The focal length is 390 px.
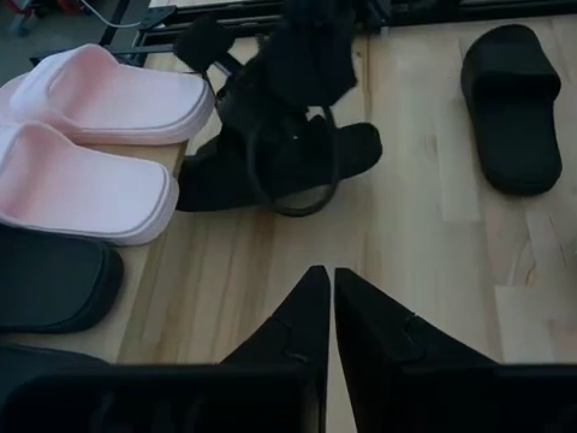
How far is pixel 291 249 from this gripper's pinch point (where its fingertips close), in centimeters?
37.1

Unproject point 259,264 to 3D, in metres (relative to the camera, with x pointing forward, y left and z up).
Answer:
(0.477, 0.036, -0.058)

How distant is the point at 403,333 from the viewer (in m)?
0.07

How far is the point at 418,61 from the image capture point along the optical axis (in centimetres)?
61.2

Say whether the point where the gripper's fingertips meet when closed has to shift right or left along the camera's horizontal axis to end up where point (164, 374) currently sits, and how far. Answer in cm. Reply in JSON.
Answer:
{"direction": "left", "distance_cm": 2.4}

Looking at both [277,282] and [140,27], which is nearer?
[277,282]

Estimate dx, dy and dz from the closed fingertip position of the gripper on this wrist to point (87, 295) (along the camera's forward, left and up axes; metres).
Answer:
(0.180, 0.162, -0.038)

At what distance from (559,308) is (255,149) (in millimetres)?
354

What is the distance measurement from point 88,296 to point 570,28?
759 millimetres

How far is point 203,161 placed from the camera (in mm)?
418

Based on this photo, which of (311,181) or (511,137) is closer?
(311,181)

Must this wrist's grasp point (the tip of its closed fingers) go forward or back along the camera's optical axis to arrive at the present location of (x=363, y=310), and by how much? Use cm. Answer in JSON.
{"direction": "back", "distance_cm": 3.2}

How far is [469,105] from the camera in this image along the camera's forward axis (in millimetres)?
538

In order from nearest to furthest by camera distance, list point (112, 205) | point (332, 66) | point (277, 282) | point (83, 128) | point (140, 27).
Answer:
1. point (332, 66)
2. point (112, 205)
3. point (83, 128)
4. point (277, 282)
5. point (140, 27)

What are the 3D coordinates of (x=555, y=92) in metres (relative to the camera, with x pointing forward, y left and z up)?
(0.489, -0.343, 0.160)

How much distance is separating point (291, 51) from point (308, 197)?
0.25 meters

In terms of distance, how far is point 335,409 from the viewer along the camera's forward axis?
0.38 metres

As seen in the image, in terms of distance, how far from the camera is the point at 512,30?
556mm

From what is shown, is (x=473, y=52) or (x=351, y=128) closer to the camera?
(x=351, y=128)

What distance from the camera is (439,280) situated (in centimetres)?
43.1

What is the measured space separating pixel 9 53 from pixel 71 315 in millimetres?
2576

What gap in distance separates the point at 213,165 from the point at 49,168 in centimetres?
14.9

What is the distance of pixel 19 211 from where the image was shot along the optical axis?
13.07 inches

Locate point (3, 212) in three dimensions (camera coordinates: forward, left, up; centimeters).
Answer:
(32.2, 23.5, 0.3)

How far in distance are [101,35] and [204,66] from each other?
2202 mm

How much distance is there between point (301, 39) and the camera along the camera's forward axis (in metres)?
0.27

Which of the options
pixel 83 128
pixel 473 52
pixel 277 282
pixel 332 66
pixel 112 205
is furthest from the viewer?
pixel 473 52
